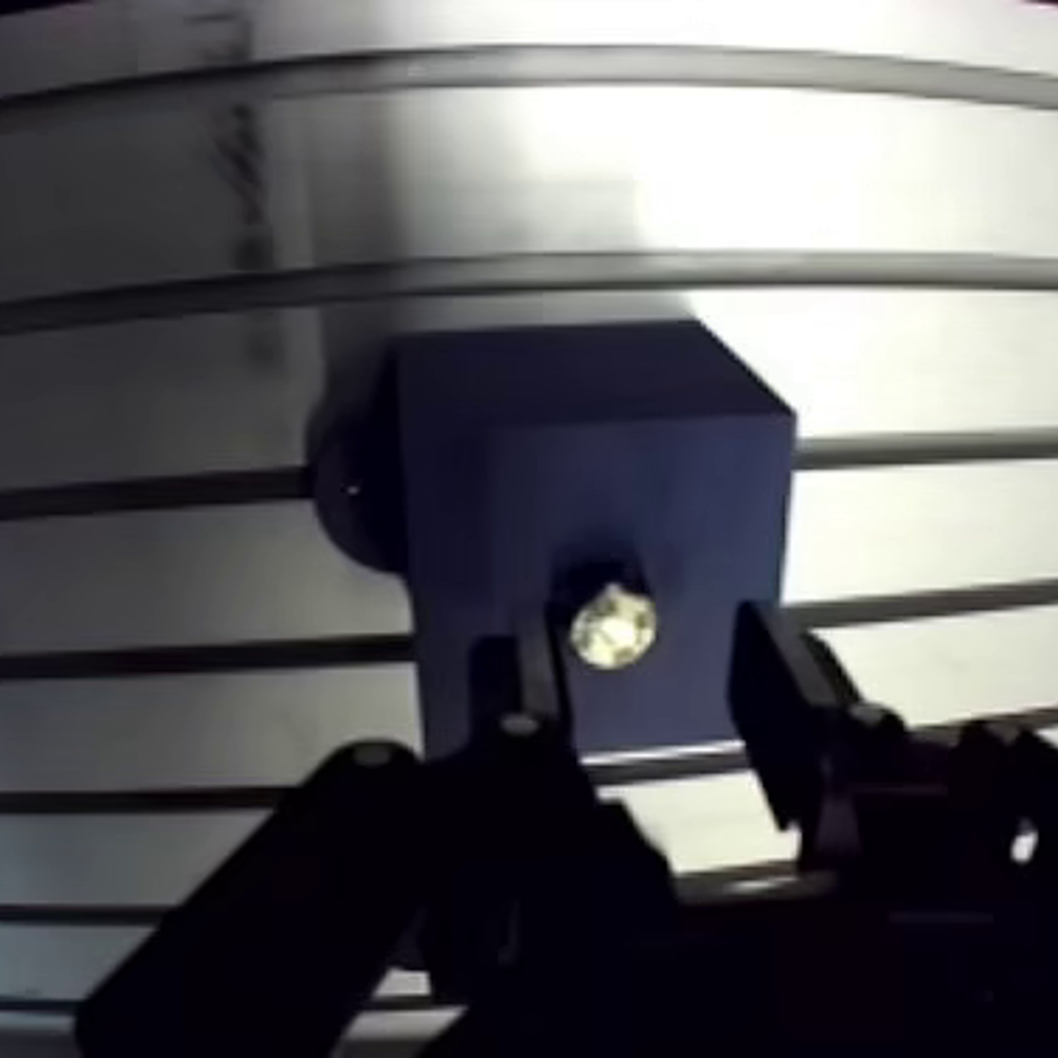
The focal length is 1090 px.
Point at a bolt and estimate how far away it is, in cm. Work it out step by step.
Position in the image: (612, 626)
Edge pixels: (583, 659), (645, 598)
Span in pixels = √((645 − 583)² + (659 − 598)²) = 87 px
True span ≈ 1.7 cm
Distance from the camera = focal length × true span / span in pixels = 1090 × 1.7 / 87 = 21.3 cm
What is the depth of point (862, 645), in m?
0.303
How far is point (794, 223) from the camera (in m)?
0.247
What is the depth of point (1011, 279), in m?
0.261
